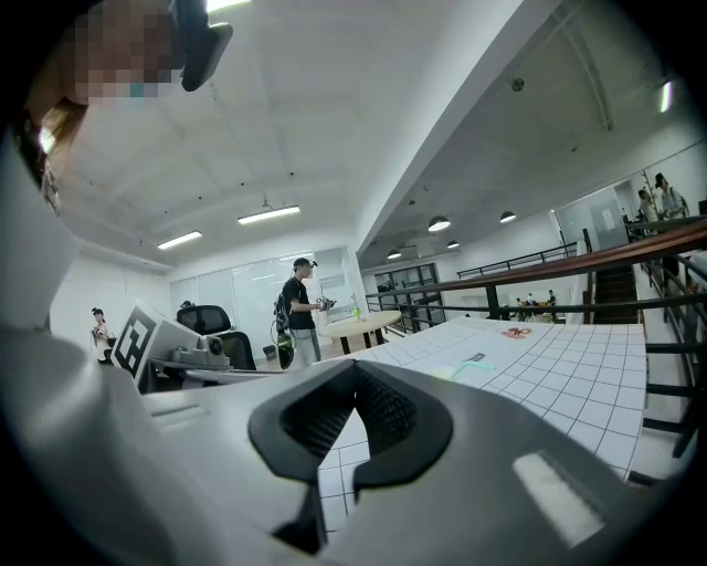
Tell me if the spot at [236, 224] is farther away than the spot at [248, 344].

Yes.

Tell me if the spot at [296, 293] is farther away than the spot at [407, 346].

Yes.

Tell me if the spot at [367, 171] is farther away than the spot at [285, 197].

No.

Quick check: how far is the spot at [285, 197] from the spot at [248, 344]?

Around 11.5 feet.

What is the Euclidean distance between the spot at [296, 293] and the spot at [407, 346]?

Around 4.8 feet.

